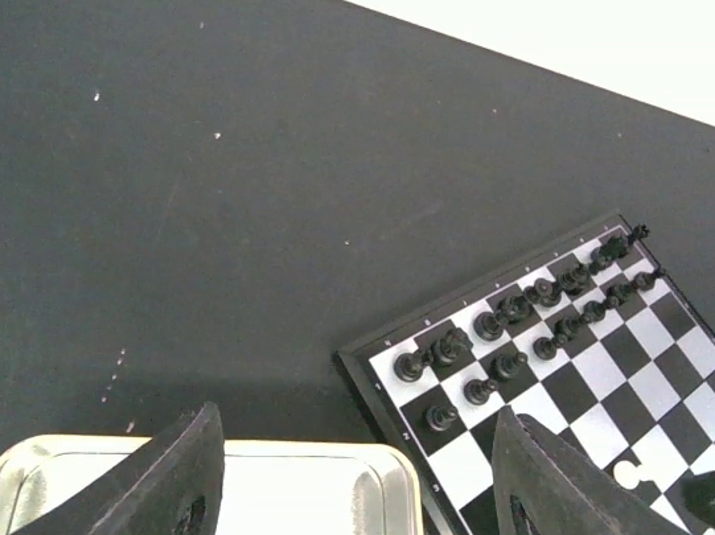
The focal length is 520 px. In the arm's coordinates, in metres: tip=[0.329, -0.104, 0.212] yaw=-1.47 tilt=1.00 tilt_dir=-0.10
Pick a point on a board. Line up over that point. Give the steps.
Board: at (644, 390)
Spot straight below the gripper: (243, 516)
Error right in the image ≈ 0.261 m
Error up in the image ≈ 0.083 m
Image right, in the arm's axes = (cos(yaw), sin(yaw)) = (cos(-1.47), sin(-1.47)) = (0.101, -0.995)
Image up, in the arm's axes = (-sin(yaw), cos(yaw)) = (0.995, 0.101)
Move = error right × image right + error up × image up = 0.261 × (0.101, -0.995) + 0.083 × (0.995, 0.101) = (0.109, -0.251) m
Target = tip + move = (0.329, -0.104) + (0.109, -0.251) = (0.438, -0.355) m
Distance to move = √(0.109² + (-0.251)²) = 0.274 m
Lined up before the move (within 0.02 m)? 0.274 ≥ 0.02, so no
